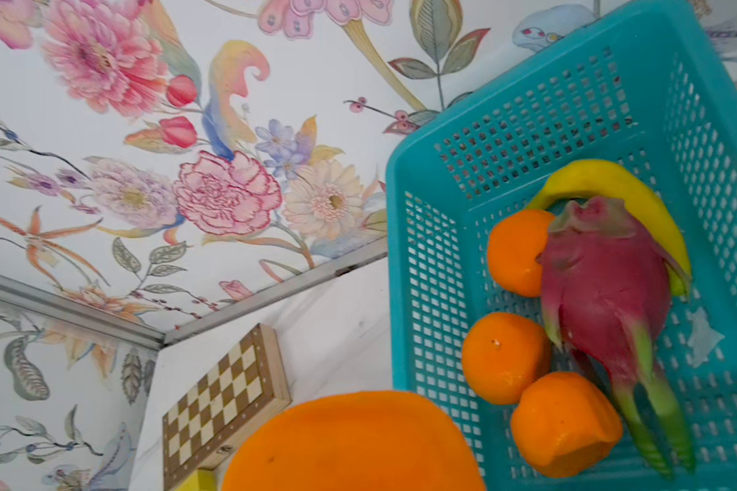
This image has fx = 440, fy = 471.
<question>the orange at pixel x=564, y=422 how wide
Use metres.</question>
<answer>About 0.069 meters across.</answer>
<question>depth from camera for the dragon fruit at pixel x=604, y=263
Use metres.</question>
<answer>Around 0.298 meters.</answer>
<question>If I'm looking through this camera, how far away is the chessboard at pixel x=241, y=394, in metres?</question>
<answer>I'd say 0.600 meters.</answer>
<question>Checking: how far is the orange at pixel x=564, y=422 from my camera right now, in metres?</question>
<answer>The depth is 0.299 meters.</answer>
<question>What's the spatial distance between the dragon fruit at pixel x=604, y=263 and the orange at pixel x=564, y=422, in metres?</question>
<answer>0.104 meters</answer>
